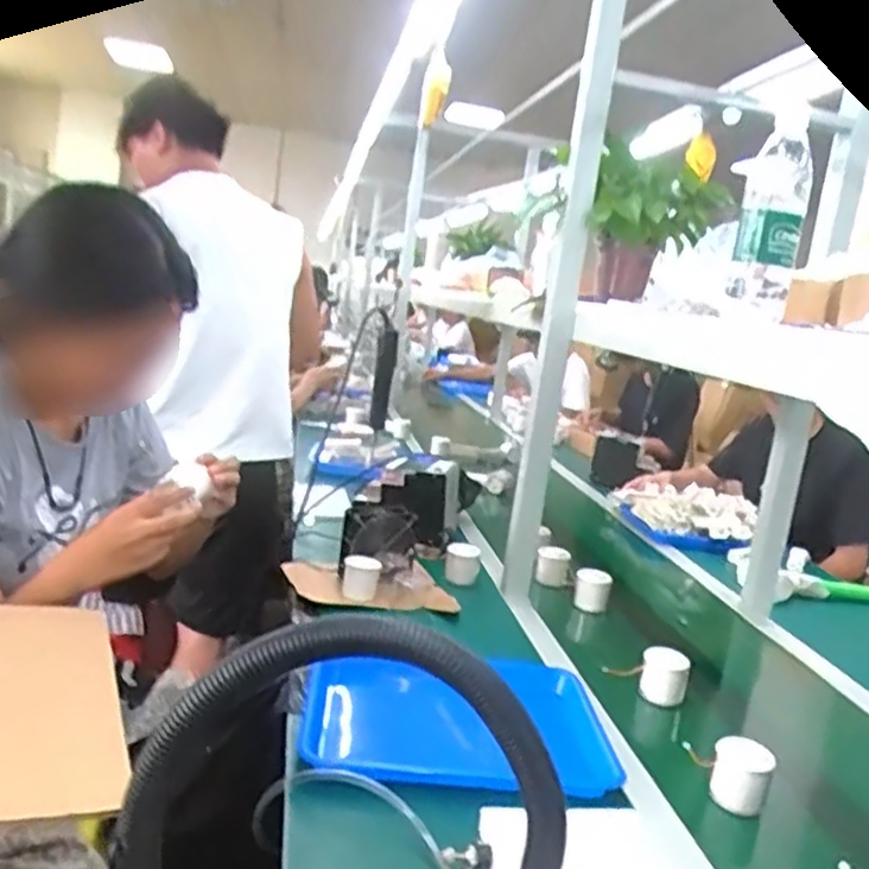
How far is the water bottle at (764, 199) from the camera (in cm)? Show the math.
Opposite edges: (783, 108), (771, 317)
Real span ~ 22.0 cm
Span in the image = sqrt((783 - 771)**2 + (317 - 108)**2) = 209 px
Focal length ~ 800 px
Depth = focal length * real span / span in the image = 800 * 22.0 / 209 = 84.2 cm
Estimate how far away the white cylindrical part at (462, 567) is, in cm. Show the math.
Opposite edges: (462, 542), (462, 587)
Real span ~ 7.6 cm
Span in the image = 587 - 542 = 45 px
Depth = focal length * real span / span in the image = 800 * 7.6 / 45 = 135.1 cm
